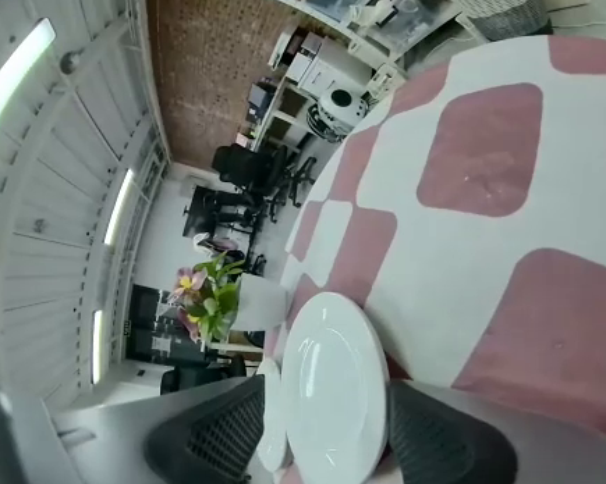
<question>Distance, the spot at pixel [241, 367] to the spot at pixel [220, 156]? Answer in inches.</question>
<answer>91.9 in</answer>
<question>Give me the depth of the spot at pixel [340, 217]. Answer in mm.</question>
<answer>209 mm</answer>
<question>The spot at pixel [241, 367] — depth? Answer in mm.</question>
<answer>1576 mm</answer>
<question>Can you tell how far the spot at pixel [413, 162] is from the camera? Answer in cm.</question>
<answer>13.5 cm</answer>
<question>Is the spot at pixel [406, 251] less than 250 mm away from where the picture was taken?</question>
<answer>yep</answer>
